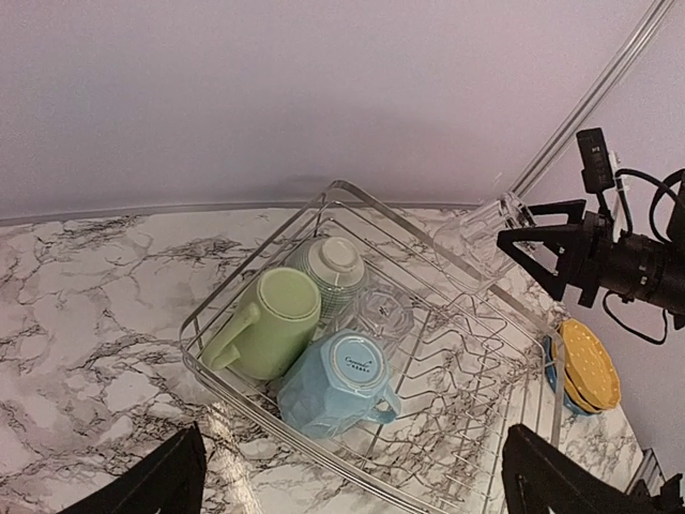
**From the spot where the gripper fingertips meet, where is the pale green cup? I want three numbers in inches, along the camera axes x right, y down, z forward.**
(-2.5, -0.1, 7.7)

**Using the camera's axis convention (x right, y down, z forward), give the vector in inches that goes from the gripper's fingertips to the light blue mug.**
(-0.4, 1.5, 6.6)

